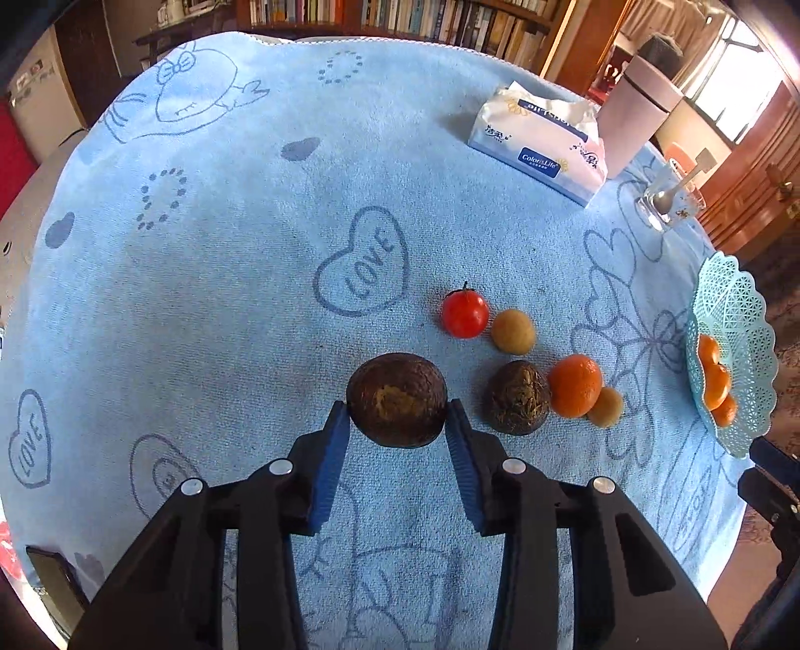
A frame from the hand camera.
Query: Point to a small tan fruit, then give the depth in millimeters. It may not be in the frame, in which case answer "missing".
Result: [606, 406], 157 mm
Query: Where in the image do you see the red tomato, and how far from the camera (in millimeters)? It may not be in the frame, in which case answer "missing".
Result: [464, 314], 164 mm
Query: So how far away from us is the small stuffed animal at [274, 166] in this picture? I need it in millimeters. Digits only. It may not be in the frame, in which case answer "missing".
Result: missing
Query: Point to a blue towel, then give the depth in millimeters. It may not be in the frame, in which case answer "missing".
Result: [225, 280], 168 mm
